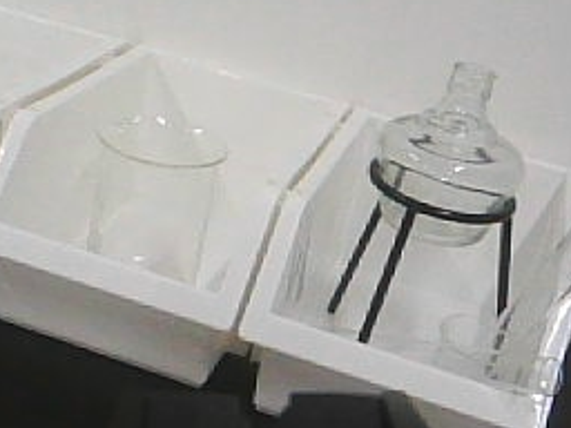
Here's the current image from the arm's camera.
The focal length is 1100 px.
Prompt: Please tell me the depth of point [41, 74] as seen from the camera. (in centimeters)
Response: 75.4cm

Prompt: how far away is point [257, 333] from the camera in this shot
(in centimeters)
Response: 54.3cm

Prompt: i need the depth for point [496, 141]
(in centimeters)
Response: 57.7cm

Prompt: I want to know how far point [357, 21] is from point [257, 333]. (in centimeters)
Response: 25.8cm

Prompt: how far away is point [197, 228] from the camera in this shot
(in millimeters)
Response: 643mm

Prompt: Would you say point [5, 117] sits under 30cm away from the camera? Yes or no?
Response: no

